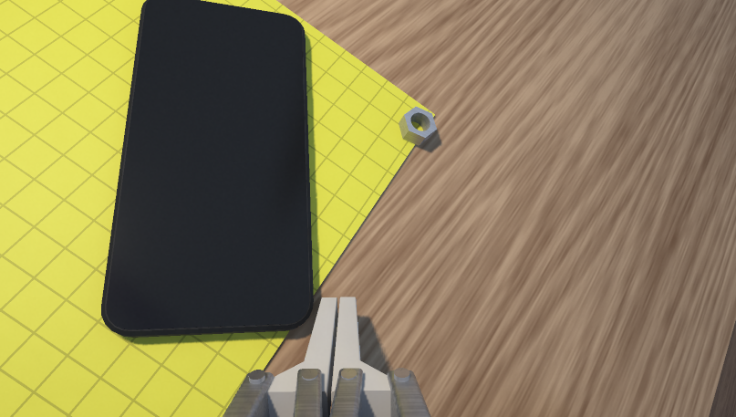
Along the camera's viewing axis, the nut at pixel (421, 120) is twenty-three centimetres out.
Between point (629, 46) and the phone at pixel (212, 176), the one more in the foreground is the phone at pixel (212, 176).
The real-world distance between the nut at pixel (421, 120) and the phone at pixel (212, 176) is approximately eleven centimetres.
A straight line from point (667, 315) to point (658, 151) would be eleven centimetres long.
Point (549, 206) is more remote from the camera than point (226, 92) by four centimetres.
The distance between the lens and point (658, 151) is twenty-nine centimetres.
